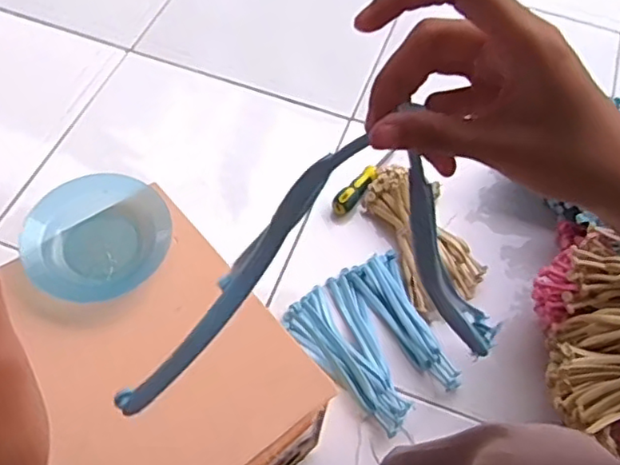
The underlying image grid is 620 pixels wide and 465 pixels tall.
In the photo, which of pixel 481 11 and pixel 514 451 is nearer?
pixel 481 11

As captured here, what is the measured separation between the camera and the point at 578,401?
0.66 m

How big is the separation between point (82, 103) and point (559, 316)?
79.2cm

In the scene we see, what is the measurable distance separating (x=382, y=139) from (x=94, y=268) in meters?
0.38

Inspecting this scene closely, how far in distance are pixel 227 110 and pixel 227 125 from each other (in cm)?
2.5

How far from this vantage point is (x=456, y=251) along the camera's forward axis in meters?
0.81

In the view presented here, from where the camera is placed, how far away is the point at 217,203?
1086mm

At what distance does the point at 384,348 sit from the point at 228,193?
448mm

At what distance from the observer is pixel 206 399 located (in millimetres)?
523

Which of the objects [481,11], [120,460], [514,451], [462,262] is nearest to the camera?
[481,11]

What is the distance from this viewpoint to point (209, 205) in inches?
42.71

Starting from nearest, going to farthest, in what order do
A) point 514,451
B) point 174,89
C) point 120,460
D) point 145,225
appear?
point 514,451, point 120,460, point 145,225, point 174,89

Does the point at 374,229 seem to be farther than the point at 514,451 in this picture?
Yes

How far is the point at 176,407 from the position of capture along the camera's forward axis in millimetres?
515

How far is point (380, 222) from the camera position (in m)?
0.86

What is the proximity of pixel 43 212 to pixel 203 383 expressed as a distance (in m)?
0.21

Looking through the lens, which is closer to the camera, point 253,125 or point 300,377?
point 300,377

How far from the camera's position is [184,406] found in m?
0.52

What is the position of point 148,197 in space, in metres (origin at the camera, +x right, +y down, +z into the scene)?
(-0.150, -0.032, 0.569)

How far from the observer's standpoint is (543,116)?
233 mm

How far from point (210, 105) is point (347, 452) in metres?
0.62

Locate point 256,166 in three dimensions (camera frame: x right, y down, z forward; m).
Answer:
(-0.095, -0.117, 1.087)

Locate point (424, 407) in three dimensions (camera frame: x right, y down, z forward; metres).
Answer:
(0.140, 0.214, 0.750)
